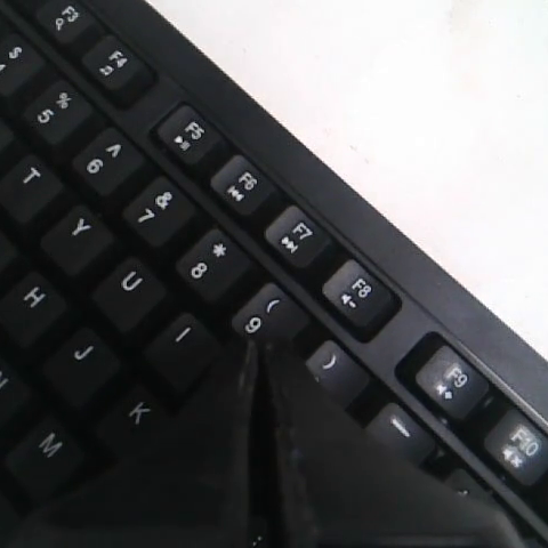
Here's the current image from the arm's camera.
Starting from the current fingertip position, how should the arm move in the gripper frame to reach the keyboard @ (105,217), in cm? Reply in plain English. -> 3.7 centimetres left, 3.2 centimetres up and 3.4 centimetres forward to reach the keyboard.
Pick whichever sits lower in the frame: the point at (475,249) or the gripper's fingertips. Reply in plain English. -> The gripper's fingertips are lower in the frame.
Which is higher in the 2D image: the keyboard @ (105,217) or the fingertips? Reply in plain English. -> The keyboard @ (105,217) is higher in the 2D image.
